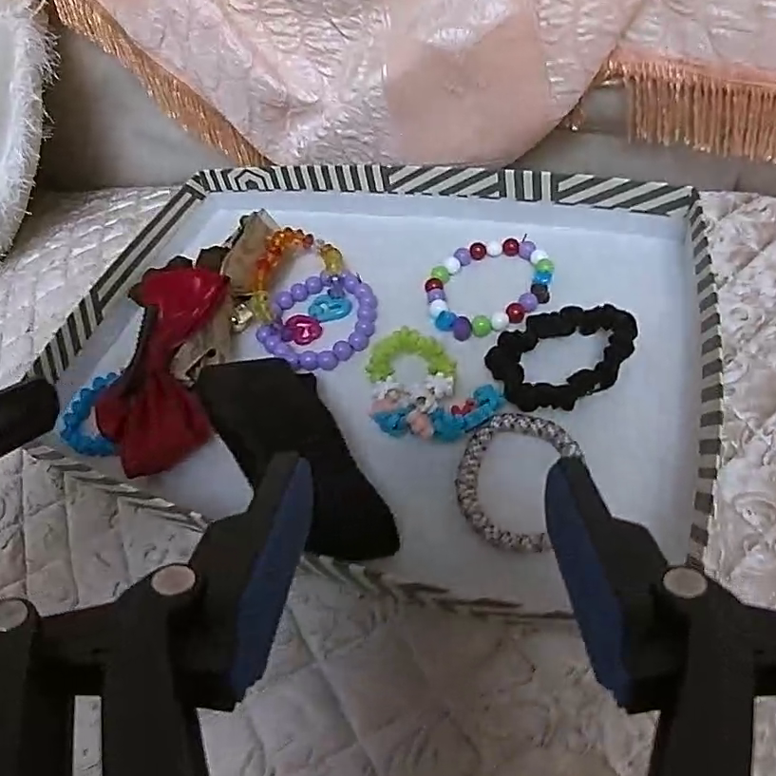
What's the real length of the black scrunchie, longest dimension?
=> About 6.7 centimeters
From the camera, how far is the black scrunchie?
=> About 25.7 centimeters
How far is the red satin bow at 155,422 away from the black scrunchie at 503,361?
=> About 16.4 centimeters
